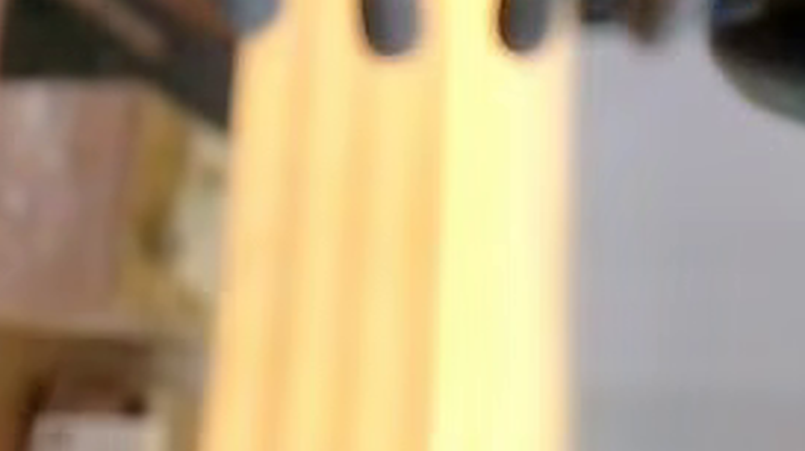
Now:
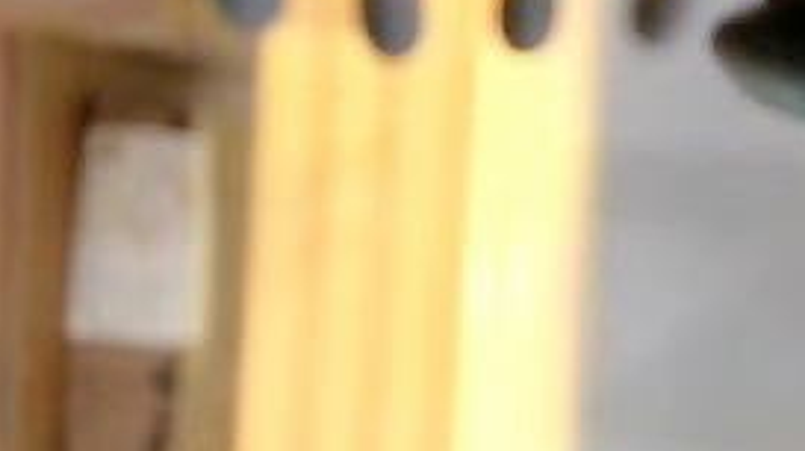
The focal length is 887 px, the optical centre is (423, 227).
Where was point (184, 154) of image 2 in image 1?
[136, 440]
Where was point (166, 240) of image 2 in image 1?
out of view
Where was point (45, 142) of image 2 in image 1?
out of view
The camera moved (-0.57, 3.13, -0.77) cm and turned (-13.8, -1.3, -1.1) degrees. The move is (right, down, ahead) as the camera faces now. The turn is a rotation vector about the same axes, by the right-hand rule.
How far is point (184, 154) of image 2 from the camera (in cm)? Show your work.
In image 1: (136, 440)
Lens distortion: small
With the camera's turn undone = (136, 440) rotated by (13.8, 1.3, 1.1) degrees = (164, 217)
Parallax in y = 217 − 154 = 63 px
Pixels from centre = 217 − 227 = -10 px
Depth = (focal length × move down − pixels from centre × move ahead) ÷ parallax = (887 × 3.13 − (-10) × (-0.77)) ÷ 63 = (2776.31 − 7.7) ÷ 63 = 2768.61 ÷ 63 = 43.9 cm
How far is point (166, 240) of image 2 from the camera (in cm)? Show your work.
In image 1: out of view, so can't triangulate
Estimated depth ≈ 44.0 cm
